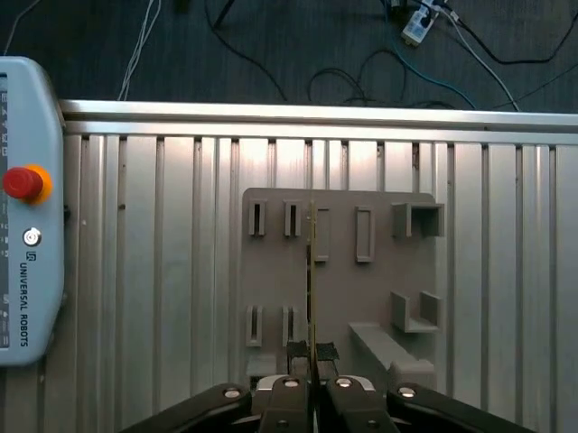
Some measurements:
foreground pick, the ribbed table at (163, 271) vs pixel (426, 100)	ribbed table at (163, 271)
the grey holder plate at (361, 290) distance from lens (centimetres)	38.0
distance from camera to pixel (280, 202) (centimetres)	37.7
pixel (237, 87) vs pixel (389, 280) farther	pixel (237, 87)
3D distance between the ribbed table at (163, 271) and the grey holder plate at (361, 290) (centimetres)	21.0
3D distance between pixel (341, 55) and pixel (426, 100) (centimetres)	33.8
further back: pixel (23, 232) or pixel (341, 55)	pixel (341, 55)
